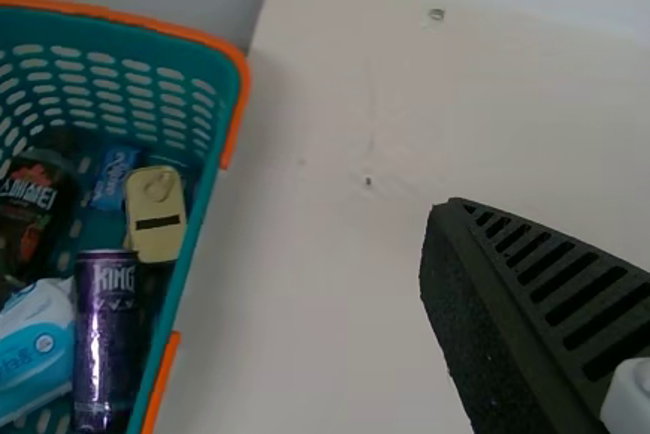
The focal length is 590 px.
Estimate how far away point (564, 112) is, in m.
0.53
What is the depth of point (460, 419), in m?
0.41
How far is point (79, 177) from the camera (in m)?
0.63
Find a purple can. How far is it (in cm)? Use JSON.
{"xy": [111, 318], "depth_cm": 48.4}
